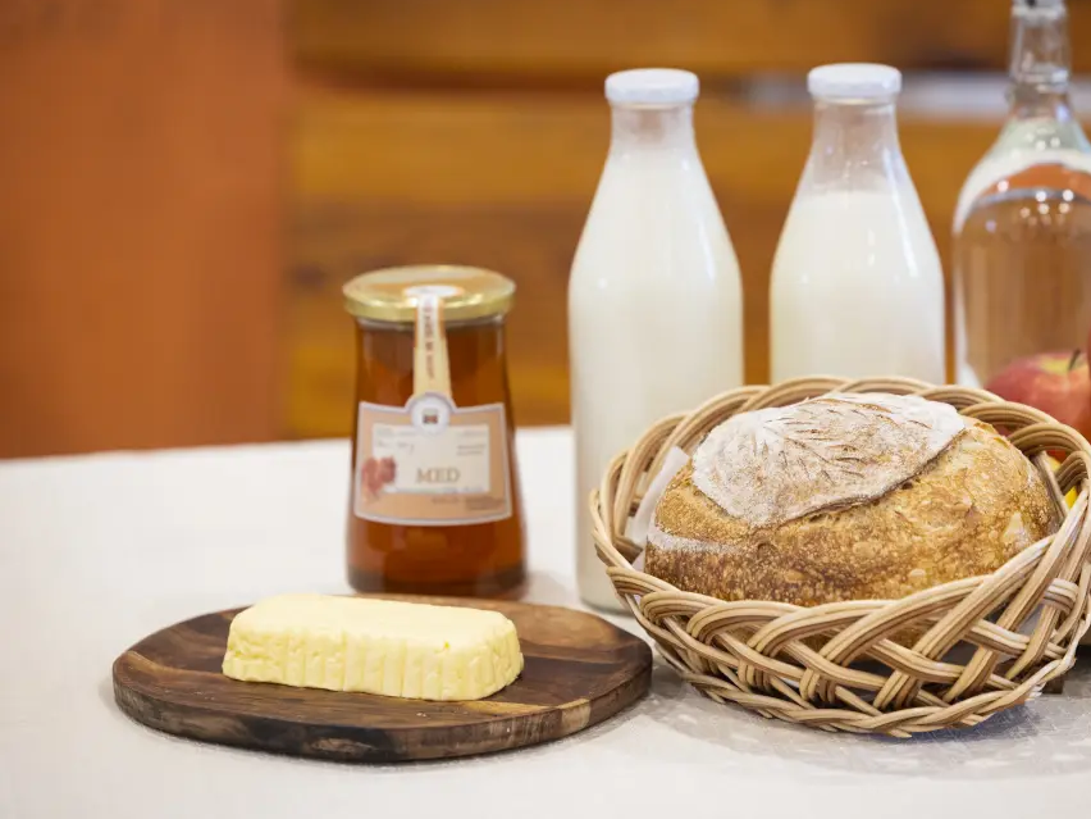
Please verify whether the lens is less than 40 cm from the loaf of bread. No
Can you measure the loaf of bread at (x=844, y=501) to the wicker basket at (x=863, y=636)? In the real scene, the loaf of bread at (x=844, y=501) and the wicker basket at (x=863, y=636) are separated by 7.1 cm, point to point.
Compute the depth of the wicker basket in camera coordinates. The wicker basket has a depth from the camera of 98.3 cm.
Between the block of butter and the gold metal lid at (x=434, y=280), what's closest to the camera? Depth-wise, of the block of butter and the gold metal lid at (x=434, y=280), the nearer is the block of butter.
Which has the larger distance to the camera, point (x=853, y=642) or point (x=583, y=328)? When point (x=853, y=642) and point (x=583, y=328) are compared by camera distance, the farther is point (x=583, y=328).
